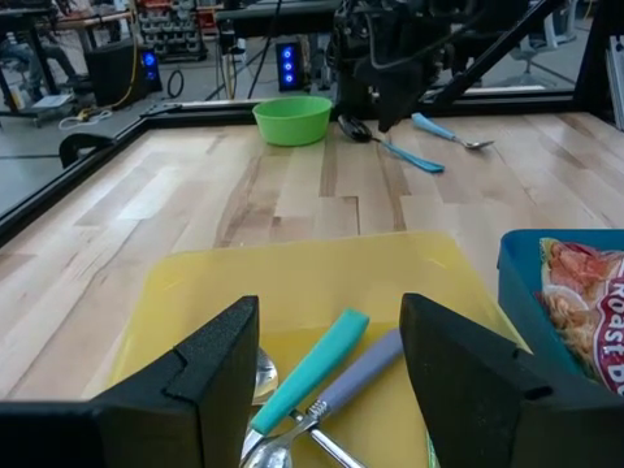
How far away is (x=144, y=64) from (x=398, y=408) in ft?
16.34

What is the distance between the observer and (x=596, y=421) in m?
0.05

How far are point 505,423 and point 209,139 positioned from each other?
66.9cm

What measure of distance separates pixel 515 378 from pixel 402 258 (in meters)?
0.21

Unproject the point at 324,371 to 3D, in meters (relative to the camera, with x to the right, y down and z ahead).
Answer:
(0.007, 0.080, 0.244)

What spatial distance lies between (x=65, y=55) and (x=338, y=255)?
5.08 meters

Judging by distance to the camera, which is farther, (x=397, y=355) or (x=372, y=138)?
(x=372, y=138)

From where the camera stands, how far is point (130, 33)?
14.202ft

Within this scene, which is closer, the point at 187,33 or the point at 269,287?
the point at 269,287

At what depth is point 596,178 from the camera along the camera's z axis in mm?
476

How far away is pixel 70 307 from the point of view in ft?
1.08

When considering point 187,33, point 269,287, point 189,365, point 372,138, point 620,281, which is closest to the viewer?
point 189,365

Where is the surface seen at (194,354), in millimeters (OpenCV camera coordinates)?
(-21, 21, 72)

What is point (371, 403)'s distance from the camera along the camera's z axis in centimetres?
24.3

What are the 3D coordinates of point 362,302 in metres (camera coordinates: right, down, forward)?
(0.033, 0.046, 0.287)

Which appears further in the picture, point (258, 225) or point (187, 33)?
point (187, 33)

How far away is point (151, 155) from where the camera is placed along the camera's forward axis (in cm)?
63.4

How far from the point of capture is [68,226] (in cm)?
44.8

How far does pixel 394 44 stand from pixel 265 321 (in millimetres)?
329

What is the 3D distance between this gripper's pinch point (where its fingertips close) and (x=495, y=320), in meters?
0.14

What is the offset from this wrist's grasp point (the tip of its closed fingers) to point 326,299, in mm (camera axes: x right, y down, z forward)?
(5, 23, 169)

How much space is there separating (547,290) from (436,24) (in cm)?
32.2

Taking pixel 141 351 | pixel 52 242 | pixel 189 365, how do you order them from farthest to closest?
pixel 52 242
pixel 141 351
pixel 189 365

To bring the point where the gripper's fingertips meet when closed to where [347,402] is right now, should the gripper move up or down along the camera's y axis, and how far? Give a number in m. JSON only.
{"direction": "down", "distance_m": 0.074}

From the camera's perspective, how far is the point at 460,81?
2.229ft

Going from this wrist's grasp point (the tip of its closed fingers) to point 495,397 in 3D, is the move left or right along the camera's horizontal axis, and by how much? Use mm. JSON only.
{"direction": "right", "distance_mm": 23}

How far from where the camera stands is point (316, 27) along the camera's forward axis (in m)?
1.06
